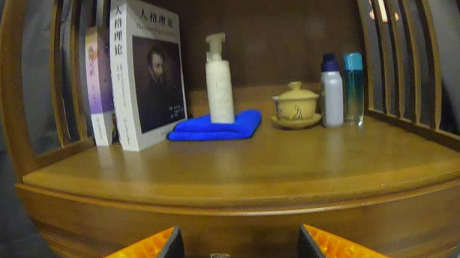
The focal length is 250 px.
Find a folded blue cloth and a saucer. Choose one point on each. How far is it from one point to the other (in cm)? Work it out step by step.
Folded blue cloth: at (215, 126), depth: about 38.1 cm
Saucer: at (297, 125), depth: about 39.2 cm
Offset across the image: about 13.3 cm
Depth offset = 39.2 - 38.1 = 1.1 cm
Total distance = sqrt(offset across the image^2 + depth offset^2) = sqrt(13.3^2 + 1.1^2) = 13.3 cm
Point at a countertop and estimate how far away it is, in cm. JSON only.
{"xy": [260, 166], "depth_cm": 25.2}
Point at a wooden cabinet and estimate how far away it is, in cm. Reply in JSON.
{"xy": [245, 222], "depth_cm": 17.7}
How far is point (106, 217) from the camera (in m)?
0.195
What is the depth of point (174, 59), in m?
0.442
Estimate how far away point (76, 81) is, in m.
0.348
